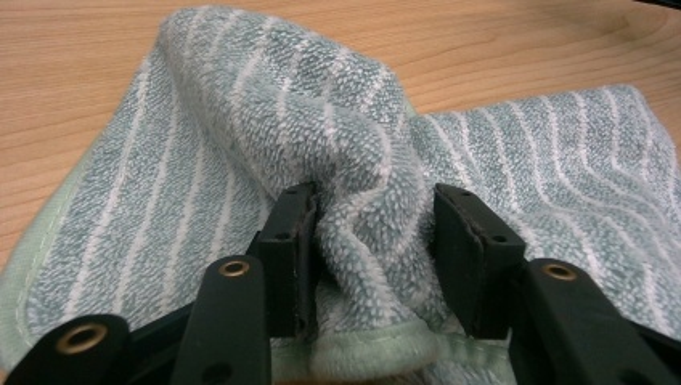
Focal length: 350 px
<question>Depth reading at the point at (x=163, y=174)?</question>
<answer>About 114 mm from the camera.</answer>
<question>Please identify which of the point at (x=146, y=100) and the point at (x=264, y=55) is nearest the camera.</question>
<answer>Should be the point at (x=264, y=55).</answer>
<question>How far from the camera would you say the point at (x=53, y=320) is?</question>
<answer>I'd say 86 mm.</answer>
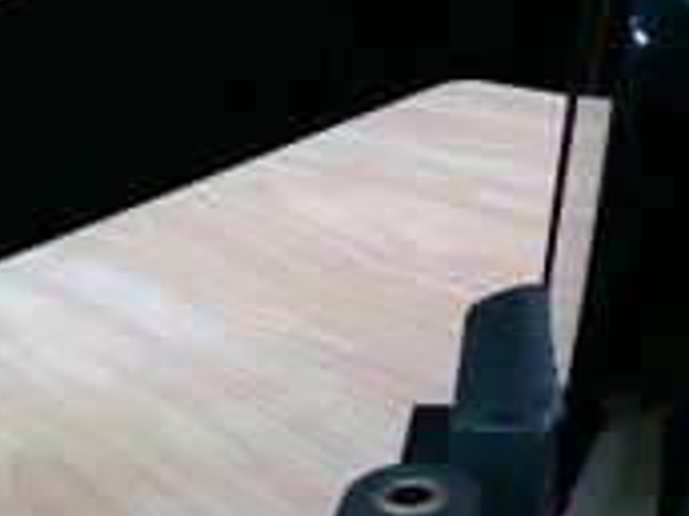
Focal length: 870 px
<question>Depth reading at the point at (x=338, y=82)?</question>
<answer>About 1421 mm from the camera.</answer>
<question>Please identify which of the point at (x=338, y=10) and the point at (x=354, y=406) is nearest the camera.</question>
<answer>Should be the point at (x=354, y=406).</answer>
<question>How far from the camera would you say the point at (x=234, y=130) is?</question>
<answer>I'd say 1328 mm.</answer>
